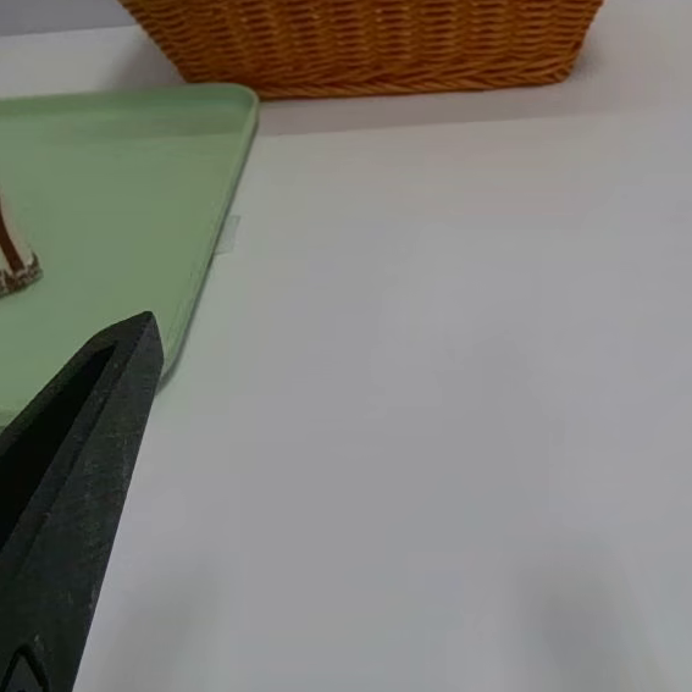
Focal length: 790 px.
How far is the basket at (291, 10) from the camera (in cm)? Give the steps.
True size: about 23.8 cm
Edges: (131, 12), (594, 12)
Size in the image = 594 - 131 = 463 px
Depth = focal length * true size / size in the image = 790 * 23.8 / 463 = 40.6 cm
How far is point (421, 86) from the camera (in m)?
0.446
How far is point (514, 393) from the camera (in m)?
0.261
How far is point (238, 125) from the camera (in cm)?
42.5
